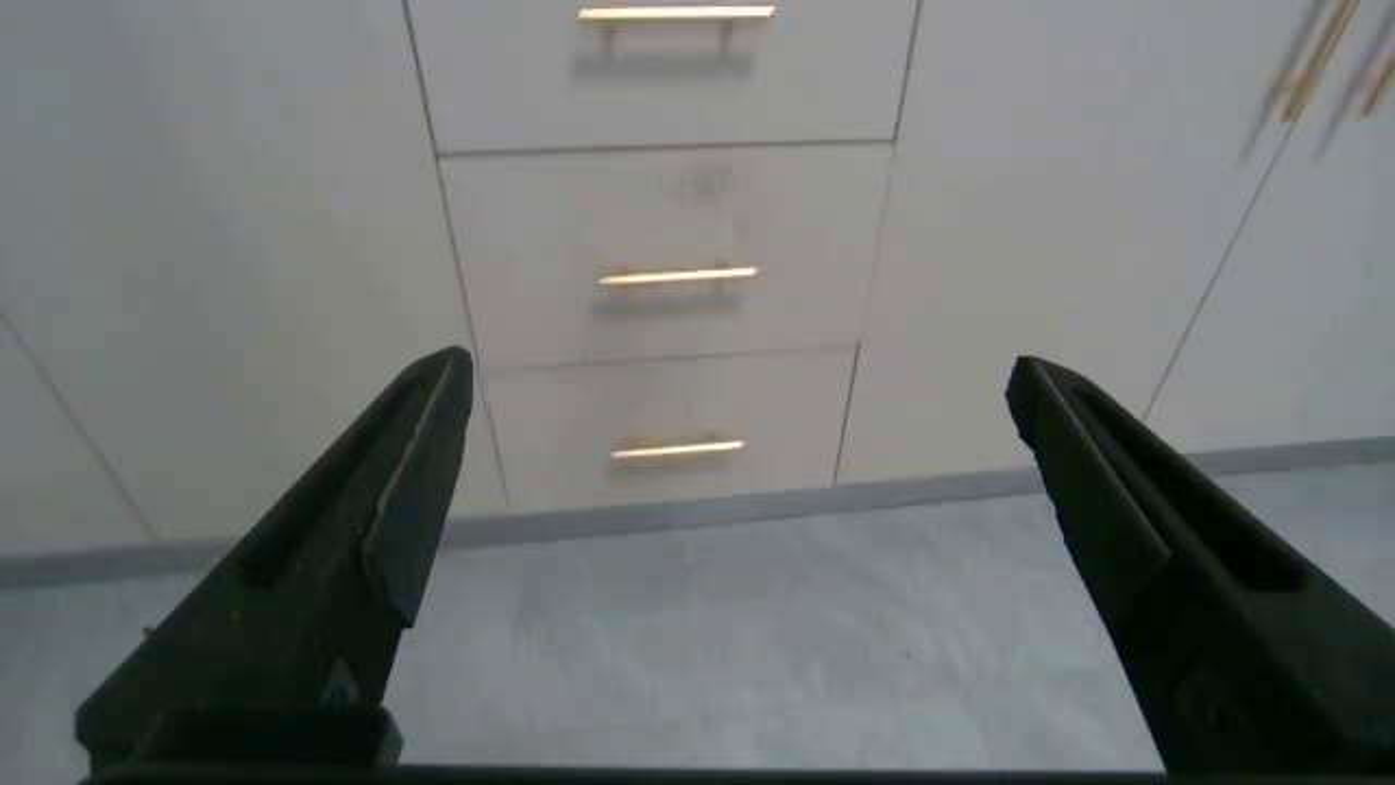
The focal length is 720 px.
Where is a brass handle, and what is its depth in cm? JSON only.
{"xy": [1304, 86], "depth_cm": 63.5}
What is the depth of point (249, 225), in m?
0.57
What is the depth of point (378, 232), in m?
0.59
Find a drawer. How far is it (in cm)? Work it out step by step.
Location: (546, 79)
Edges: (423, 76), (903, 76)
Apparent span = 903 − 423 = 480 px
True span ≈ 37.3 cm
Depth = focal length × true span / apparent span = 720 × 37.3 / 480 = 55.9 cm
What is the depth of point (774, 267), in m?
0.67
